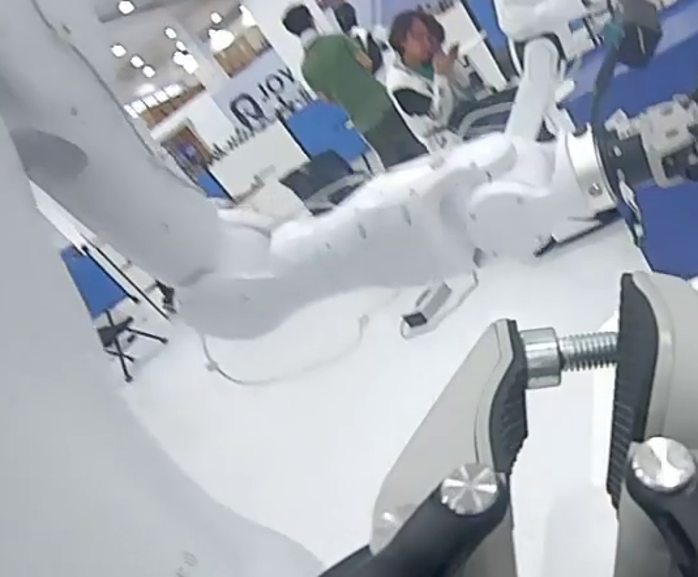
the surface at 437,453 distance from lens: 9.6 centimetres.
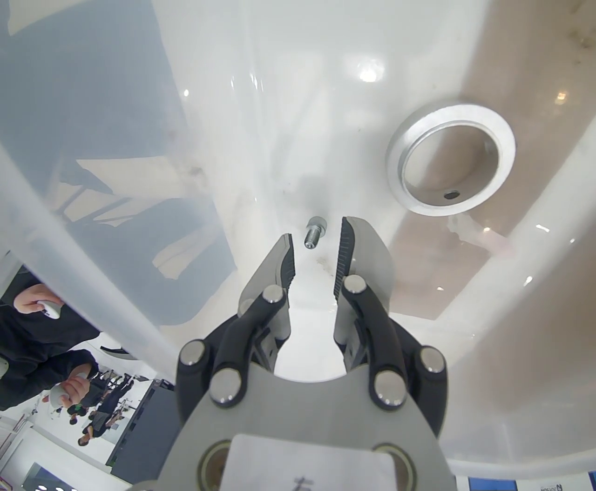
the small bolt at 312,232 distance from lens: 13.7 centimetres.
